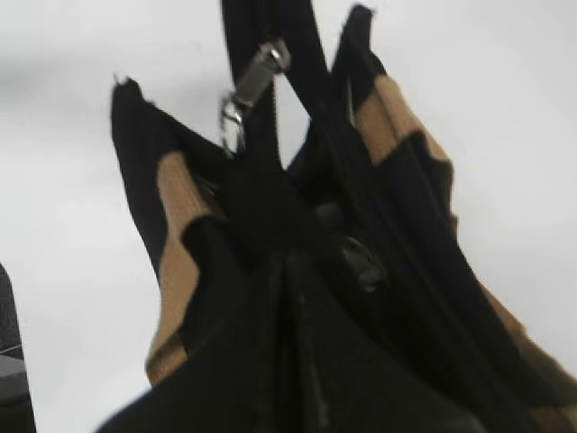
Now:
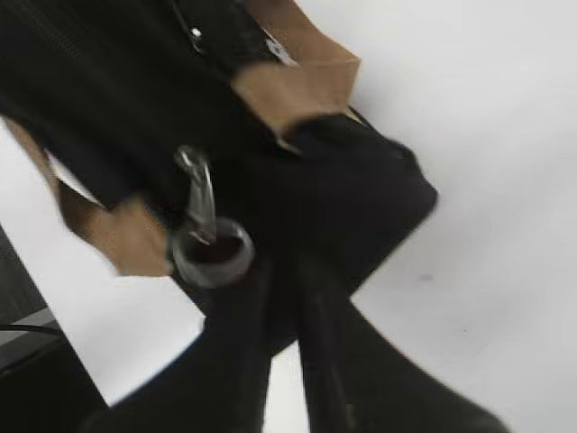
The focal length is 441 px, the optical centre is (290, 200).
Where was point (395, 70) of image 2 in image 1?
[498, 266]
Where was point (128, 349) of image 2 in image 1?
out of view
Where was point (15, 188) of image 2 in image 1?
[49, 242]
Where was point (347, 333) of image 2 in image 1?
on the gripper
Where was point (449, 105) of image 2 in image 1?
[544, 322]
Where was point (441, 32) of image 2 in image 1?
[551, 248]
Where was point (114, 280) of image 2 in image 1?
[122, 387]
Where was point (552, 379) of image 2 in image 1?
out of view
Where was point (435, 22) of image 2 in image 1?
[547, 235]
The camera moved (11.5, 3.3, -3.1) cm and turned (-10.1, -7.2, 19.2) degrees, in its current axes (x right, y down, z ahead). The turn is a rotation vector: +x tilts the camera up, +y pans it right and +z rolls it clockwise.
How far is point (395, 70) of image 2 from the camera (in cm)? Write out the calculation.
Match in image 1: (498, 266)
Lens distortion: small
With the camera's turn undone = (498, 266) rotated by (10.1, 7.2, -19.2) degrees = (568, 104)
Parallax in x = 568 - 395 = 173 px
Pixels from centre = 568 - 290 = 278 px
Depth = (focal length * move right - pixels from centre * move ahead) / parallax = (441 * 11.5 - 278 * (-3.1)) / 173 = (5071.5 - (-861.8)) / 173 = 5933.3 / 173 = 34.3 cm
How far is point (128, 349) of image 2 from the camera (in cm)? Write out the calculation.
Match in image 1: out of view, so can't triangulate
Depth: about 38.7 cm
